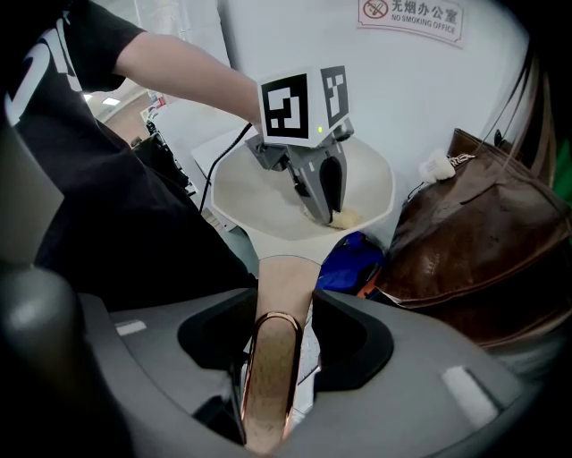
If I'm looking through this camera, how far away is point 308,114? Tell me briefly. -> It's 3.3 inches away.
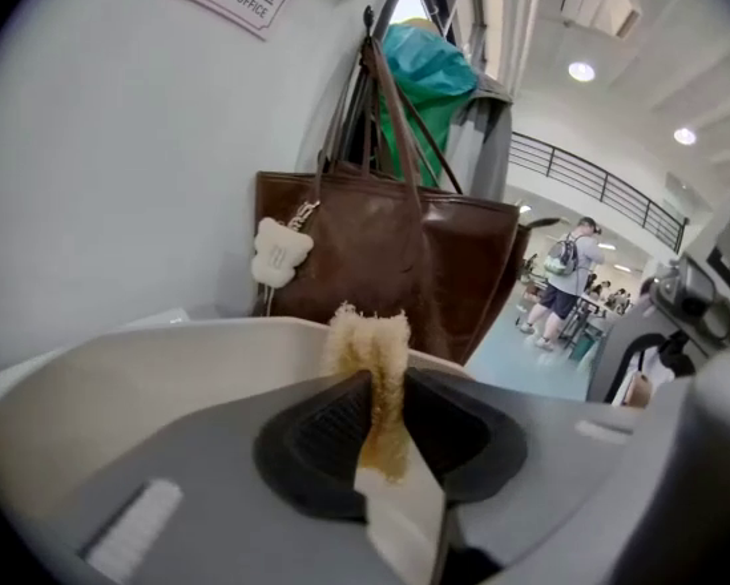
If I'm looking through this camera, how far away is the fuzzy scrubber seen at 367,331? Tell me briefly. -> It's 4.5 inches away.
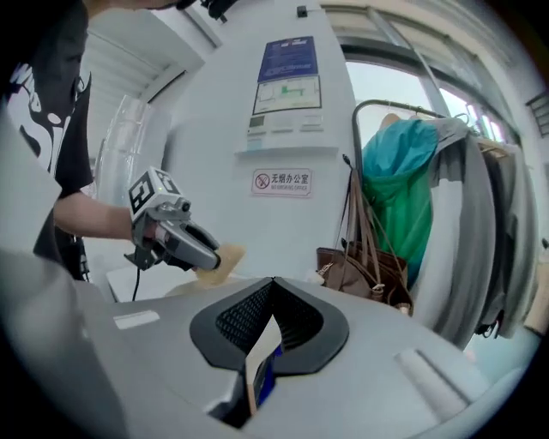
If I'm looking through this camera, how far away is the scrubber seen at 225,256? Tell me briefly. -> It's 6.8 inches away.
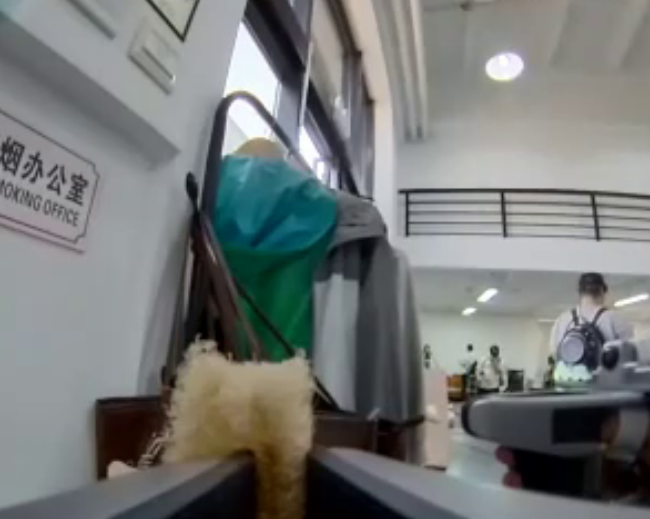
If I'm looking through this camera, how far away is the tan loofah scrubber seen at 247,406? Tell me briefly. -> It's 4.4 inches away.
